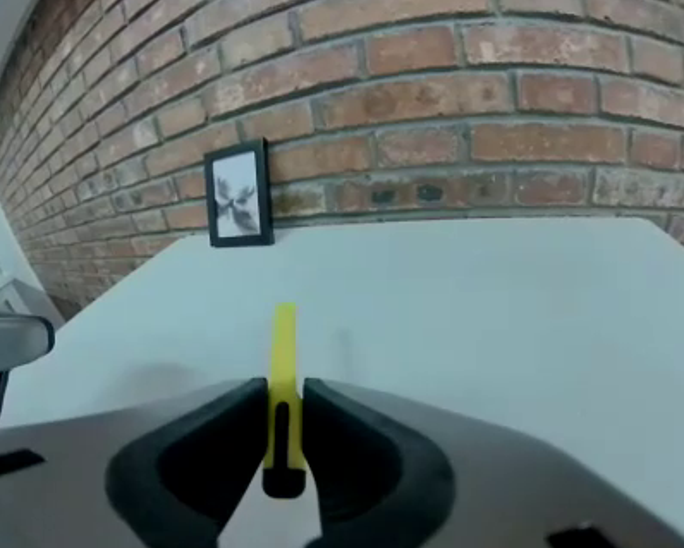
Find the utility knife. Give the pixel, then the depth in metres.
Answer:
[280, 344], 0.126 metres

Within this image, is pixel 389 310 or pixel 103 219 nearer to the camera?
pixel 389 310

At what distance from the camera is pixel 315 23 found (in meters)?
0.235

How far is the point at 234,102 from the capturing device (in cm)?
30.4

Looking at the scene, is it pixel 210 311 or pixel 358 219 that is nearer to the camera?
pixel 210 311

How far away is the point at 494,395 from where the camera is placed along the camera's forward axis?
14.7cm

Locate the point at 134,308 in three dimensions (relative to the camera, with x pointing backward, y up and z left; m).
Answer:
(-0.262, -0.048, 0.258)

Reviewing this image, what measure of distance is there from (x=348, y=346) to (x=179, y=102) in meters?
0.435

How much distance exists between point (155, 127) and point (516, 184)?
0.568 m

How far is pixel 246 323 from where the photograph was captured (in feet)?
0.740

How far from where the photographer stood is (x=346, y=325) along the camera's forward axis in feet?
0.699

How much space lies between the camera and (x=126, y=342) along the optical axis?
210 millimetres

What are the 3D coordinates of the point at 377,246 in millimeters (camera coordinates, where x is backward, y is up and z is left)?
(-313, 33, -43)

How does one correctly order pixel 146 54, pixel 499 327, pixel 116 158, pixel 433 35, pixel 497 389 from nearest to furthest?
pixel 497 389 → pixel 499 327 → pixel 433 35 → pixel 146 54 → pixel 116 158

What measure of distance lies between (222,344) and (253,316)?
1.57 inches

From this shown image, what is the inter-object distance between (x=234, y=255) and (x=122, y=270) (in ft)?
1.726

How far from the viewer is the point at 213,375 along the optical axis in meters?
0.177

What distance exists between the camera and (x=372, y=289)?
0.813ft
